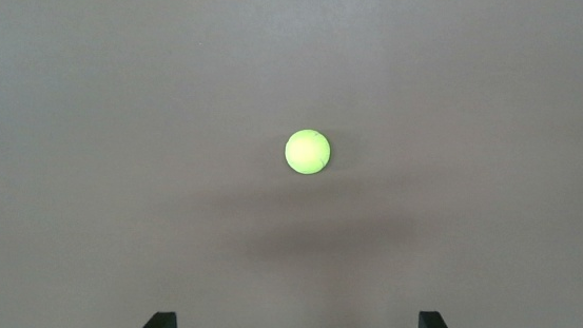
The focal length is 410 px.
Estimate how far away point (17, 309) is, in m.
0.682
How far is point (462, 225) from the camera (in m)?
0.656
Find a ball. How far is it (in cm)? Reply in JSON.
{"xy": [307, 152], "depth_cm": 59.0}
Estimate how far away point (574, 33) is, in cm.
59.4
